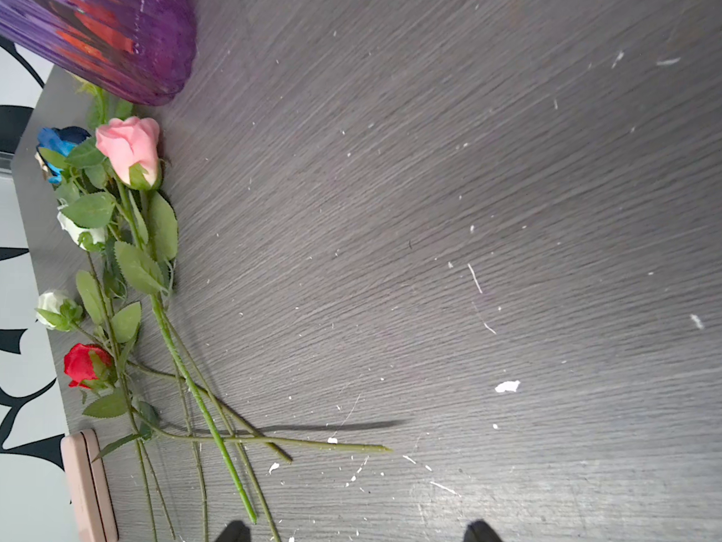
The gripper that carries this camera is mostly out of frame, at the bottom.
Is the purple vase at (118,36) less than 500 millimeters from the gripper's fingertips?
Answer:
yes
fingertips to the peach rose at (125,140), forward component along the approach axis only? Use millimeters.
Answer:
around 312 millimeters
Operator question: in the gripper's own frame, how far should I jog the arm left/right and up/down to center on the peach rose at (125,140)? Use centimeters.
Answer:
left: 21.0 centimeters, up: 7.6 centimeters
